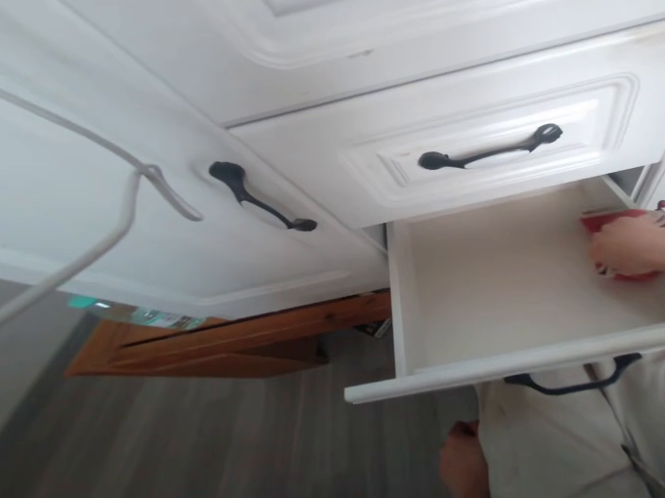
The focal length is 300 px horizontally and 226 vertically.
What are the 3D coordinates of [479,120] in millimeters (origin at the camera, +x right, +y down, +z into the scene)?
(116, -144, 218)

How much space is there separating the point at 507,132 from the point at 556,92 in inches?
2.30

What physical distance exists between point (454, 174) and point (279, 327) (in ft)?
2.000

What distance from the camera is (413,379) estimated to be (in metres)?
0.280

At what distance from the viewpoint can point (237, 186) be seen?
0.313 meters

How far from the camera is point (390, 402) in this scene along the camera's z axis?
995 mm

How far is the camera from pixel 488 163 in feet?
0.763

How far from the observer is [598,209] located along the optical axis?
1.181ft

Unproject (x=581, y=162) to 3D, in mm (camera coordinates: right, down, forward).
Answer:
(261, -120, 249)

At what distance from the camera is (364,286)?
0.627 metres

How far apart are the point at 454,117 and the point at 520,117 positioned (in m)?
0.060

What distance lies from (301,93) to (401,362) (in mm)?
363

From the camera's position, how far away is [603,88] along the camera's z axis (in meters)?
0.165

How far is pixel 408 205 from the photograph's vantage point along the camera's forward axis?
0.358 metres

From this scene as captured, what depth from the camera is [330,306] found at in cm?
72.3

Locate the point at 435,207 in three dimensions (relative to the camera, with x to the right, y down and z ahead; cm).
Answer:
(12.3, -6.6, 36.7)
